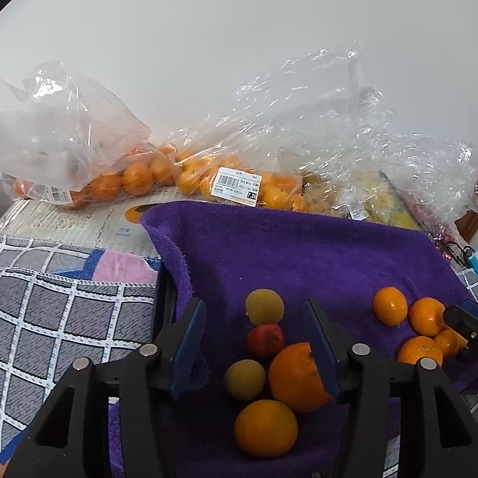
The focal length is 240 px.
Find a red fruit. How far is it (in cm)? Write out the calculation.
Location: (265, 340)
Edge pixels: (247, 344), (284, 337)
Span in the image = √((284 − 247)² + (344 − 337)²) = 38 px
Actual span ≈ 2.4 cm
Distance from the camera = focal length × actual span ÷ span in the image = 240 × 2.4 ÷ 38 = 15.2 cm
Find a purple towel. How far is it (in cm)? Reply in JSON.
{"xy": [297, 253], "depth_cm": 23.6}
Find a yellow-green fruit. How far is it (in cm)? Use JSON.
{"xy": [264, 307], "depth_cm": 15.9}
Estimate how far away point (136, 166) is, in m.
0.26
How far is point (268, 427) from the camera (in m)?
0.09
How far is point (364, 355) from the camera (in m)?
0.07
